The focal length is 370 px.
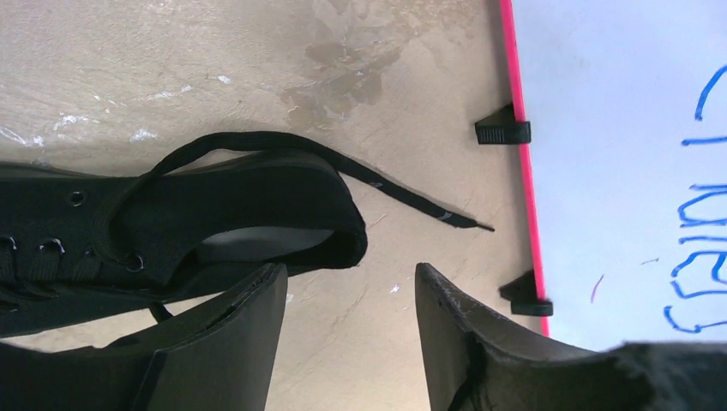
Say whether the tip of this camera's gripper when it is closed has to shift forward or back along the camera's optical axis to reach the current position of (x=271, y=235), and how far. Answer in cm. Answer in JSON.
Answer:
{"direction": "forward", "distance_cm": 4.5}

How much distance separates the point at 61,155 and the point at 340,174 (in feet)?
0.47

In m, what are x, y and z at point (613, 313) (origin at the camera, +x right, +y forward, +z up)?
(0.178, 0.266, -0.077)

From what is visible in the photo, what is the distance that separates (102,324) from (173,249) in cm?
11.5

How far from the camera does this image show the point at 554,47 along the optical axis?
19.3cm

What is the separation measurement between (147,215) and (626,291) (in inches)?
11.50

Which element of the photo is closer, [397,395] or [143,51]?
[143,51]

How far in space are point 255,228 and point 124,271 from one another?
59 mm

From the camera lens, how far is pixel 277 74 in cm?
19.5

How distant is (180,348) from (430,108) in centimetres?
19.8

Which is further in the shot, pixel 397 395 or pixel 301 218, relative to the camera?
pixel 397 395

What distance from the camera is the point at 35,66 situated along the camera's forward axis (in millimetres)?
165

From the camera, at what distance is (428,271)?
13.1 cm

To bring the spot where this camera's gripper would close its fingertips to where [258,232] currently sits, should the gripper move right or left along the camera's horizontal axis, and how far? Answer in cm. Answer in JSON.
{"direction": "left", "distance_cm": 4.9}

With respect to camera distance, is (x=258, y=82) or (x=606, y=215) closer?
(x=258, y=82)

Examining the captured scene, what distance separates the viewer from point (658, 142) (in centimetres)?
19.2

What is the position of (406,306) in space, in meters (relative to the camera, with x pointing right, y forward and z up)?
(0.030, 0.290, -0.077)

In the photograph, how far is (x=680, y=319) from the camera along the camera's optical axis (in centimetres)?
24.2

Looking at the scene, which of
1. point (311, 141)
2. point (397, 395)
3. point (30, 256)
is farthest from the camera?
point (397, 395)

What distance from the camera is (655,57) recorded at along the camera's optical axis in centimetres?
17.4

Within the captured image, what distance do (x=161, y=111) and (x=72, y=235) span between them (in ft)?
0.24

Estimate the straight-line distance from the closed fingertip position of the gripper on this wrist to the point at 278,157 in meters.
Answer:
0.08

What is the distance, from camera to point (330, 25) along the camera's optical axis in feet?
0.63

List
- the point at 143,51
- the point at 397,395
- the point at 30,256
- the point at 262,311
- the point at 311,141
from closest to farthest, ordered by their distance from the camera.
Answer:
the point at 262,311
the point at 30,256
the point at 143,51
the point at 311,141
the point at 397,395

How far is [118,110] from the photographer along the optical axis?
0.593 feet

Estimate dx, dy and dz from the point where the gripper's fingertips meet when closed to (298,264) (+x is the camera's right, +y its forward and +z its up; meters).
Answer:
(-0.033, 0.063, -0.007)

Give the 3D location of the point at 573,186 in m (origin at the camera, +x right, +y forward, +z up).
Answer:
(0.127, 0.228, 0.014)
